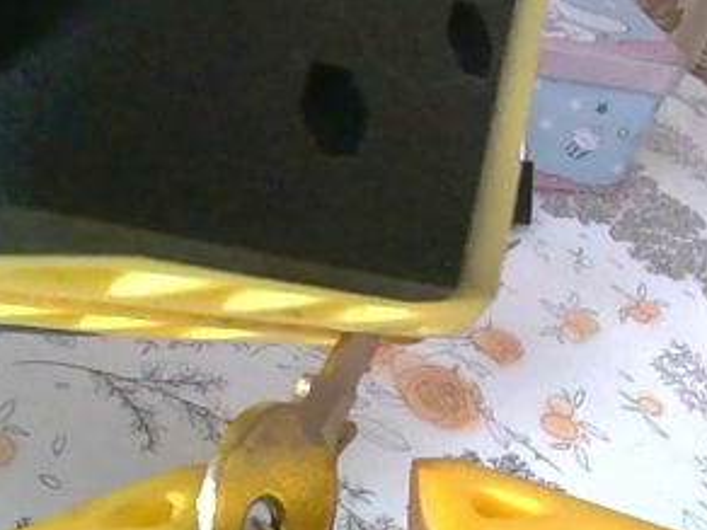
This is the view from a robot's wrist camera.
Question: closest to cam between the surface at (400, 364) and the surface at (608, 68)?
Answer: surface at (400, 364)

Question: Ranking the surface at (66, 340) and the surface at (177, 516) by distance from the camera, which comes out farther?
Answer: surface at (66, 340)

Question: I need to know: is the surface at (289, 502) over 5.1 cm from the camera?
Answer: yep

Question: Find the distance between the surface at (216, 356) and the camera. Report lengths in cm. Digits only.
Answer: 31.5

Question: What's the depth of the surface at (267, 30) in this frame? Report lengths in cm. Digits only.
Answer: 5.1

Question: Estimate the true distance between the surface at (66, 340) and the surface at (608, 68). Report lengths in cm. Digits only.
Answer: 25.6

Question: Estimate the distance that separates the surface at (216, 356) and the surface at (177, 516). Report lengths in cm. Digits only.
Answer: 23.6

